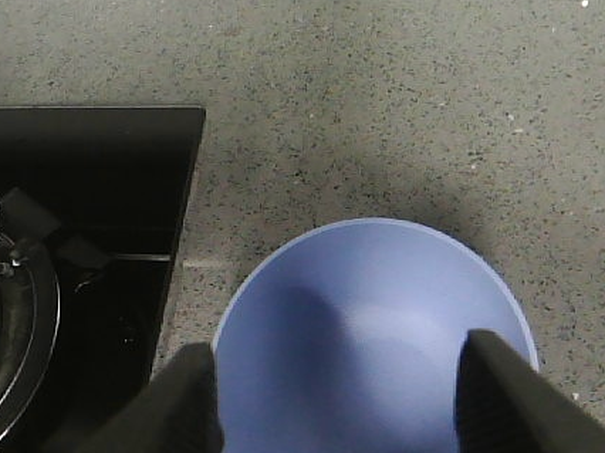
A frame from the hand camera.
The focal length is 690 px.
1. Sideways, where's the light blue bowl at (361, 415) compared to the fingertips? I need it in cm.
right by 1.4 centimetres
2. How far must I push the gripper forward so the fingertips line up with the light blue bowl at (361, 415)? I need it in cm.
19.7 centimetres
